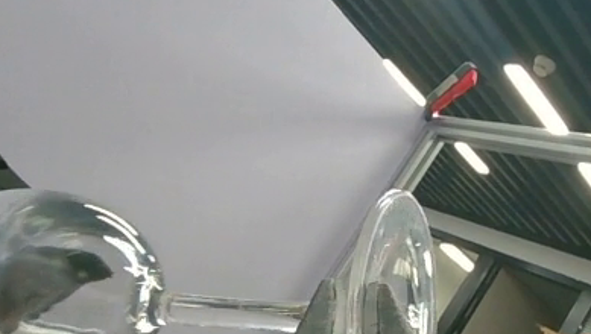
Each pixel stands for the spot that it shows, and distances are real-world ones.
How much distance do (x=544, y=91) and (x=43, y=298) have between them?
11.319 feet

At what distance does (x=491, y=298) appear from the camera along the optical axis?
16.487 feet

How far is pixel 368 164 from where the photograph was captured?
3.311 ft

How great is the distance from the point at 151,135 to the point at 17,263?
2.018ft

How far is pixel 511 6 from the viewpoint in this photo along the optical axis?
9.983ft

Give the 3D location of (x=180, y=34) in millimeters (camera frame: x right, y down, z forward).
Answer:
(-140, -163, 842)

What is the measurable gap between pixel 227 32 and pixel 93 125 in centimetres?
20.6

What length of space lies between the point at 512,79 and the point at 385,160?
2634 millimetres

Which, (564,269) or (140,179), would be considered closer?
(140,179)

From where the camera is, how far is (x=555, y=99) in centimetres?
335.6

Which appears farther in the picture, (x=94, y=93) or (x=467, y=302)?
(x=467, y=302)

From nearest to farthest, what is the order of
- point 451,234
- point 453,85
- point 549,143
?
point 549,143
point 453,85
point 451,234

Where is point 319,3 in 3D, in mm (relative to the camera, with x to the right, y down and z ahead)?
(37, -227, 931)

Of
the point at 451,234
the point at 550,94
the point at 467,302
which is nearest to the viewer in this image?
the point at 550,94

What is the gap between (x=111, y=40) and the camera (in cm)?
80.3

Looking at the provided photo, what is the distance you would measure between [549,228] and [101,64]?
15.060ft

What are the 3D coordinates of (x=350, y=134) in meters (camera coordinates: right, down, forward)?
(0.084, -0.048, 0.984)

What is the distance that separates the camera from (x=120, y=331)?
0.769ft

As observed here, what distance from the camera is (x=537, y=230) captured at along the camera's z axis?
4.953 meters

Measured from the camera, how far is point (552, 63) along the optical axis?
10.356 ft

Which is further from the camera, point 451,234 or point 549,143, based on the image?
point 451,234

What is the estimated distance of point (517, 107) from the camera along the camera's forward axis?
11.968ft

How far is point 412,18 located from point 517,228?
7.562ft
